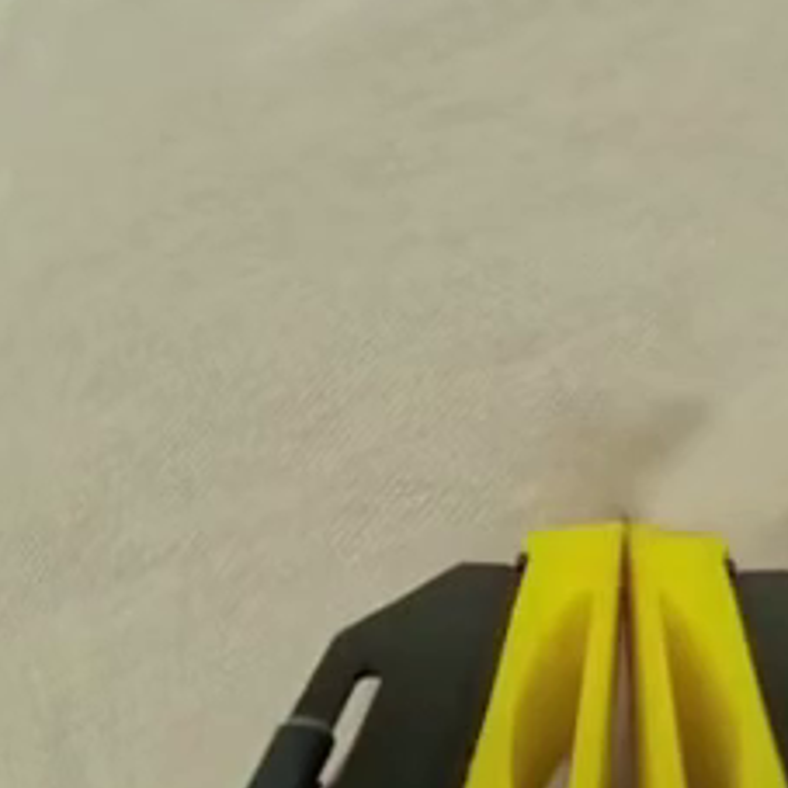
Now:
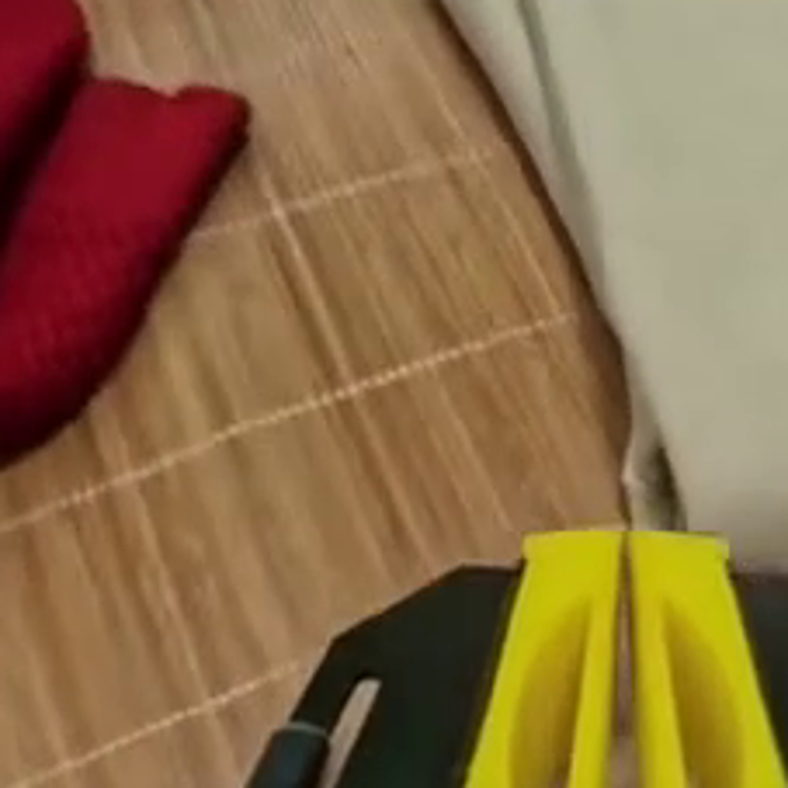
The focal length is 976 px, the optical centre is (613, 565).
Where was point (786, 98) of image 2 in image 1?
out of view
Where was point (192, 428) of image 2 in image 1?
out of view
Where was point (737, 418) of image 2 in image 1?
out of view
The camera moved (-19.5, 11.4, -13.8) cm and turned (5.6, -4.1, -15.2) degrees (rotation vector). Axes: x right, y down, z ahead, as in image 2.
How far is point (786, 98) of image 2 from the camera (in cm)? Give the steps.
Match in image 1: out of view, so can't triangulate
Depth ≈ 32.0 cm
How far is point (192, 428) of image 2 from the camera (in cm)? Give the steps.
Match in image 1: out of view, so can't triangulate
Depth ≈ 27.6 cm
